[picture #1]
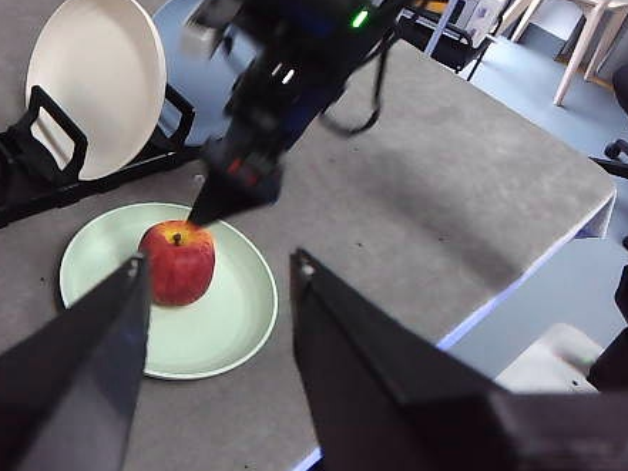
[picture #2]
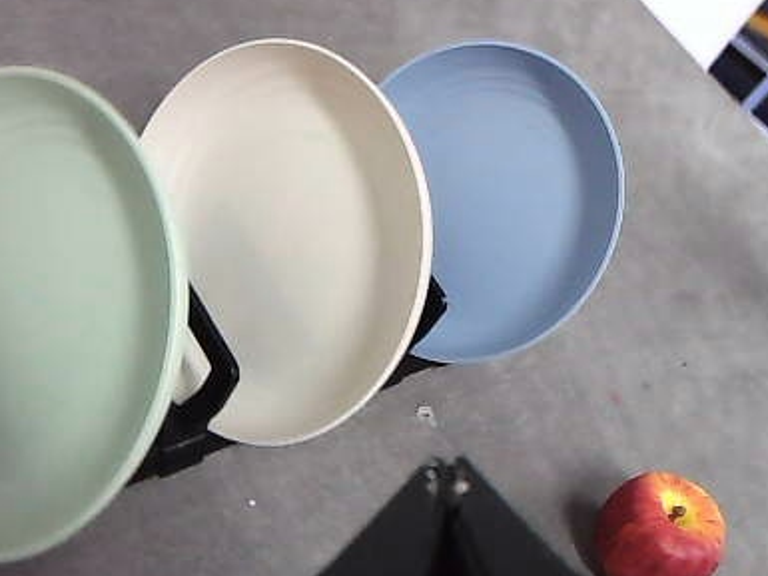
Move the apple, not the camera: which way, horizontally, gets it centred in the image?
left

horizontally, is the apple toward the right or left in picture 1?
left

